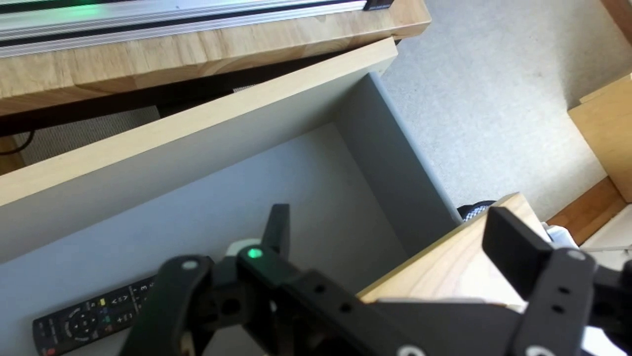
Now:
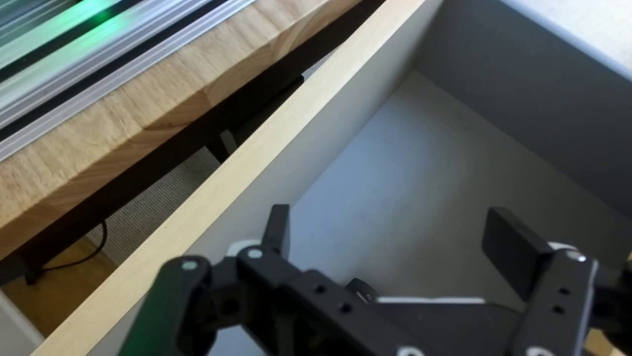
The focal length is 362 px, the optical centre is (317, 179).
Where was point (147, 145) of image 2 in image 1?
[74, 96]
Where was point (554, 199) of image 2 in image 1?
[383, 259]
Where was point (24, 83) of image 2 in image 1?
out of view
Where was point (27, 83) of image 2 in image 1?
[2, 21]
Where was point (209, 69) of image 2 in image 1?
[142, 64]
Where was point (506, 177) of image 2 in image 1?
[357, 229]
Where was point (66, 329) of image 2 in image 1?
out of view
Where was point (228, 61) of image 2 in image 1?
[160, 64]
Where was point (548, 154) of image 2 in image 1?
[392, 224]
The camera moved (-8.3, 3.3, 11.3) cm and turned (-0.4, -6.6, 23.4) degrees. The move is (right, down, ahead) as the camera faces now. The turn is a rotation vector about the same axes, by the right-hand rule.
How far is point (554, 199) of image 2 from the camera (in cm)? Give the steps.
Same point in image 1: (383, 259)
Lens distortion: small
With the camera's turn undone = (383, 259) rotated by (0.4, 6.6, -23.4) degrees = (453, 217)
Parallax in x = 453 − 554 = -101 px
Pixels from centre = 453 − 317 = 136 px
Depth = (focal length × move right − pixels from centre × move ahead) ÷ parallax = (362 × (-8.3) − 136 × 11.3) ÷ (-101) = (-3004.6 − 1536.8) ÷ (-101) = -4541.4 ÷ (-101) = 45.0 cm
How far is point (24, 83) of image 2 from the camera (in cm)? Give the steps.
Same point in image 1: out of view, so can't triangulate
Depth ≈ 22.4 cm
